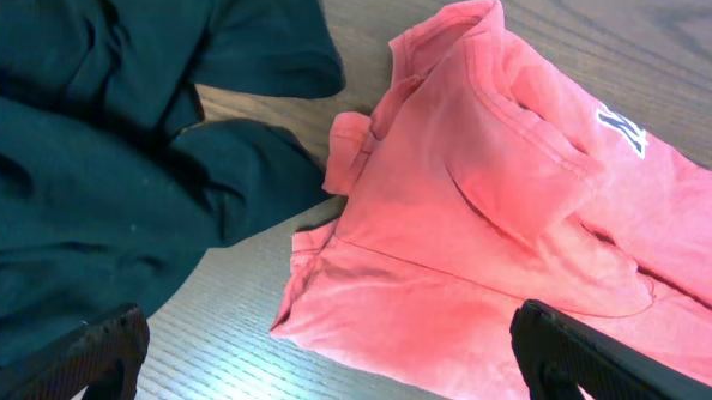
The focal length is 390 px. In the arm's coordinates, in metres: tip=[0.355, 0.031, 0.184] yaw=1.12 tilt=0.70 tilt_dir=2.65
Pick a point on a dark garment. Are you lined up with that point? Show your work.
Dark garment: at (95, 197)
Going straight down, the gripper lands at: (321, 297)
Error right in the image ≈ -0.150 m
Error up in the image ≈ 0.063 m
Image right, in the arm's axes = (cos(yaw), sin(yaw)) = (cos(1.12), sin(1.12)) = (0.436, 0.900)
Image up, in the arm's axes = (-sin(yaw), cos(yaw)) = (-0.900, 0.436)
Move = error right · image right + error up · image up = -0.150 · (0.436, 0.900) + 0.063 · (-0.900, 0.436) = (-0.122, -0.108) m
New position = tip + move = (0.355, 0.031) + (-0.122, -0.108) = (0.233, -0.077) m
Length of the move = √((-0.122)² + (-0.108)²) = 0.163 m
Lined up (within 0.02 m)? 0.163 ≥ 0.02, so no
